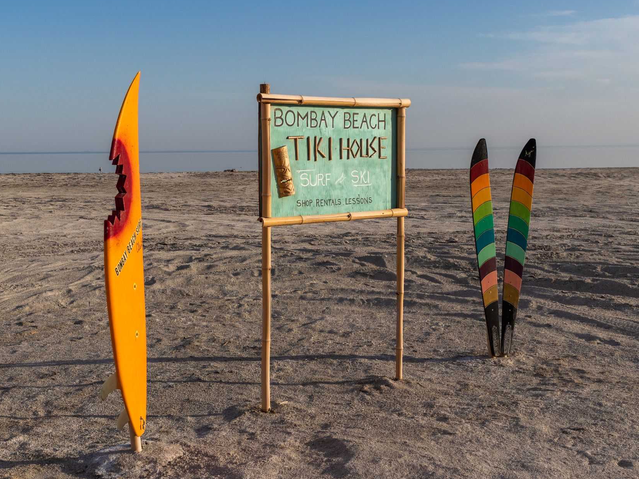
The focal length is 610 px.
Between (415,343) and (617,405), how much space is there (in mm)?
1902

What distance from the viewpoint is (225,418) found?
3832 mm

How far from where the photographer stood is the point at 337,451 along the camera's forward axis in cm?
326

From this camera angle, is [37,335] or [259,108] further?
[37,335]

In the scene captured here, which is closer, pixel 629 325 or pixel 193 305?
pixel 629 325

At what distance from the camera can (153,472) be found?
10.2 ft

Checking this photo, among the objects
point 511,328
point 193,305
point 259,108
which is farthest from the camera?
point 193,305

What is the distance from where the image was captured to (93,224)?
499 inches

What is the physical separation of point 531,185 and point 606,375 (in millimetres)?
1567

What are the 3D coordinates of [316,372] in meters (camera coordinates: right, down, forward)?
(-0.02, 1.02, 4.69)

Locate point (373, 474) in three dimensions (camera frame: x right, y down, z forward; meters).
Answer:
(0.26, 1.15, 2.97)

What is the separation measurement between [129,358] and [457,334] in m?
3.39

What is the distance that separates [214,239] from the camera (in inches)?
417

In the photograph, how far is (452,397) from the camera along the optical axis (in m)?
4.08

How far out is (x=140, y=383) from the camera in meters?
3.28

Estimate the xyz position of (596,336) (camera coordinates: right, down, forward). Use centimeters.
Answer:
(249, 88, 537)

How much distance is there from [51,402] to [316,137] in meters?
2.48

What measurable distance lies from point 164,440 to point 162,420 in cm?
34

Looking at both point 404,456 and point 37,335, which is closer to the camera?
point 404,456

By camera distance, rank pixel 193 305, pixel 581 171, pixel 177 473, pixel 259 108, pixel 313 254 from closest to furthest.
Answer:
pixel 177 473
pixel 259 108
pixel 193 305
pixel 313 254
pixel 581 171

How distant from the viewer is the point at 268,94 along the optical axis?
3641 mm

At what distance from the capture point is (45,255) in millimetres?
9243

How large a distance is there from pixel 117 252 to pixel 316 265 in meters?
5.28
